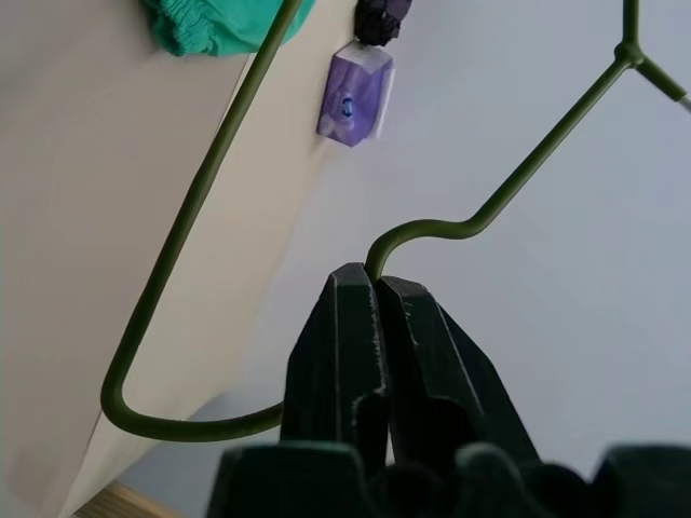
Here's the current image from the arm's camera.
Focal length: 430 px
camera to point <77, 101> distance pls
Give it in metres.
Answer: 0.213 metres.
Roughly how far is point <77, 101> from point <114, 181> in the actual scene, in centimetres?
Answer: They're about 5.9 centimetres apart.
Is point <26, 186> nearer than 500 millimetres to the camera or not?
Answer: yes
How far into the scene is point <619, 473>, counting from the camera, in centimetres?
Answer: 4.7 centimetres, roughly.
